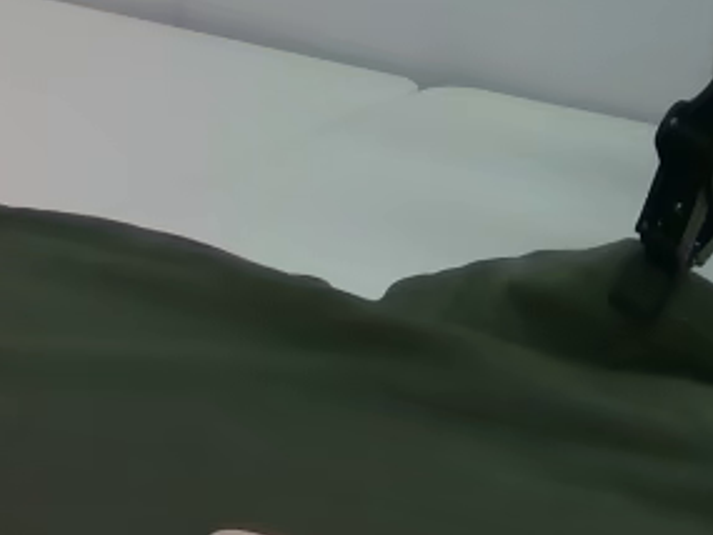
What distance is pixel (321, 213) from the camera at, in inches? 26.6 in.
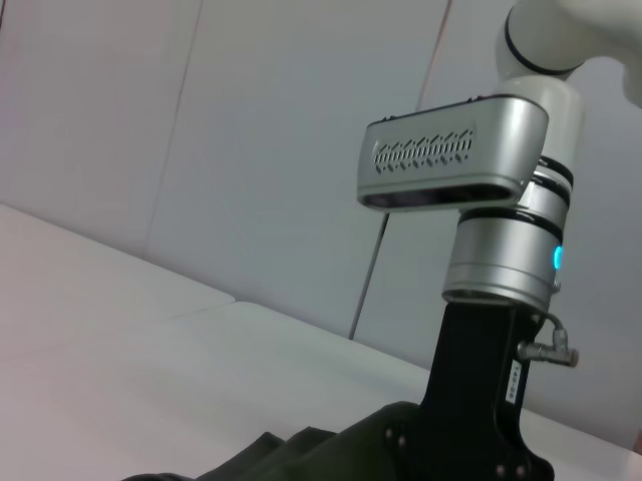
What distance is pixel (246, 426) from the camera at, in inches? 20.2 in.
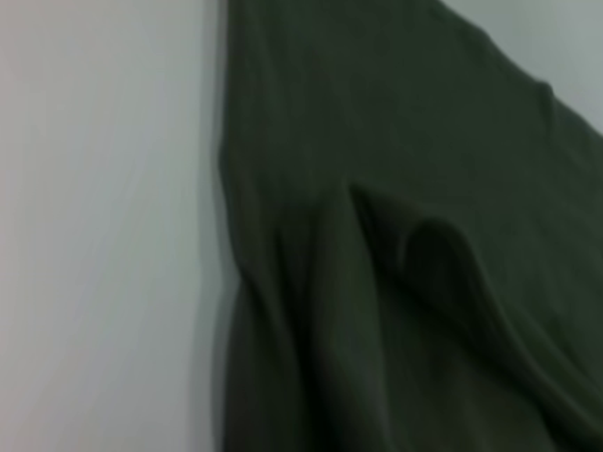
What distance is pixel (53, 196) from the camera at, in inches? 8.5 in.
